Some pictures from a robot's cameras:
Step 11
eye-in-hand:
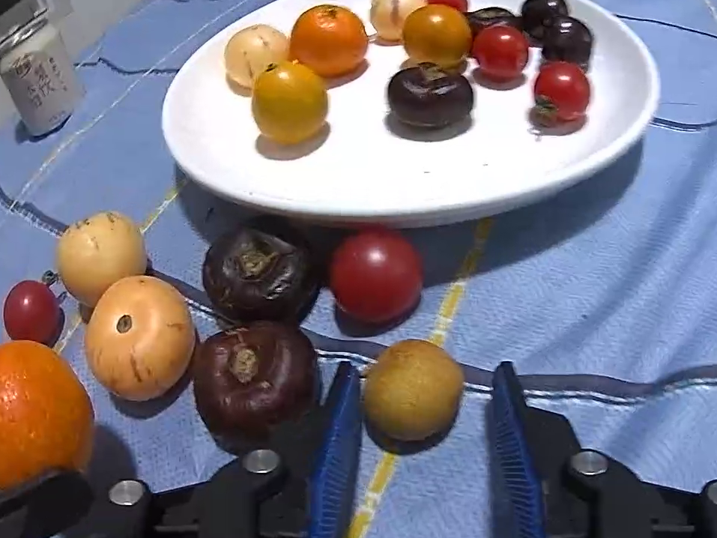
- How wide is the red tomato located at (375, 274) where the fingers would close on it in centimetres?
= 3.1
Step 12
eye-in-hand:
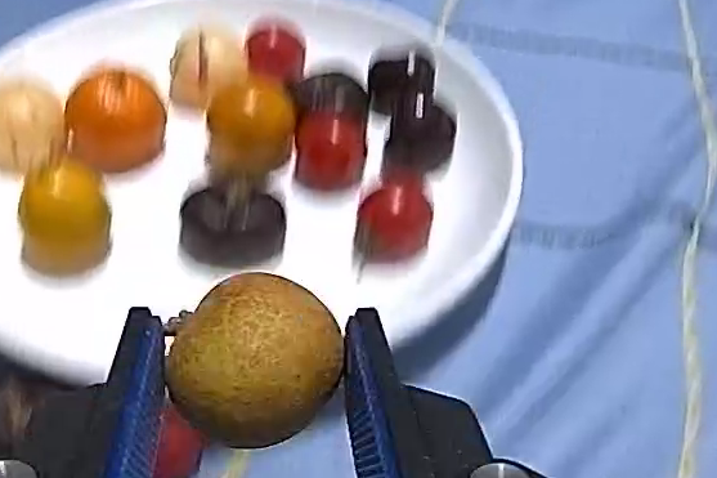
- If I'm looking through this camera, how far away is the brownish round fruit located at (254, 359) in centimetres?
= 11.6
